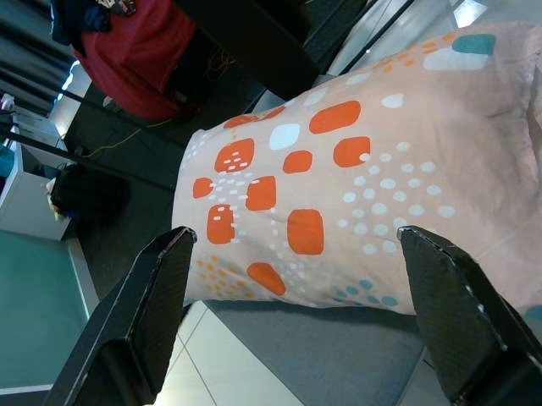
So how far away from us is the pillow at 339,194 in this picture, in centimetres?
approx. 45.7 centimeters
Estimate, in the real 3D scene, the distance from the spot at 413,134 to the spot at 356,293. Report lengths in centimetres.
approx. 21.1 centimeters
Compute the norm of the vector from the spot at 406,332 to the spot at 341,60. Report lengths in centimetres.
approx. 105.9 centimeters
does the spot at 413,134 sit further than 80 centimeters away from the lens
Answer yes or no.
no
